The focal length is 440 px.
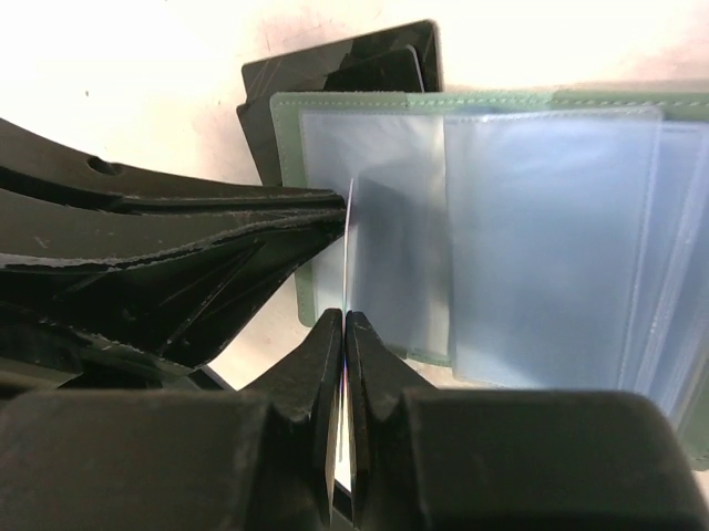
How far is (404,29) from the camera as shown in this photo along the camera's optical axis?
5.25 inches

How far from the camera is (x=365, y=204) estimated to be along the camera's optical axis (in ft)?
0.53

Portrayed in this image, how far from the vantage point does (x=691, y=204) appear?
0.349 feet

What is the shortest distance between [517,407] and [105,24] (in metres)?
0.26

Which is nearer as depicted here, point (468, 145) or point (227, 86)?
point (468, 145)

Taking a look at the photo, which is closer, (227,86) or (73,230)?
(73,230)

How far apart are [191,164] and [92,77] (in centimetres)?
8.4

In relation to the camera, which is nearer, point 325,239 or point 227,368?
point 325,239

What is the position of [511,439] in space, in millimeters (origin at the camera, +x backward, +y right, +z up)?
(-31, 11, -13)

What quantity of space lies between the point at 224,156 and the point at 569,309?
0.524 feet

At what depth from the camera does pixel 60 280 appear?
4.07 inches

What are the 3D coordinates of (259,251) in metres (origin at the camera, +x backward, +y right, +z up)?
(-0.148, -0.031, 0.004)

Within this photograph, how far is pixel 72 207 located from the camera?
0.347 feet

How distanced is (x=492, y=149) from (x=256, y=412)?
4.38 inches

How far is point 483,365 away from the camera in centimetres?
15.8

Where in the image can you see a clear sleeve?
[388,243]

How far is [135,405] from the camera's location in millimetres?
33

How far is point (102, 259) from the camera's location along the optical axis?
102mm
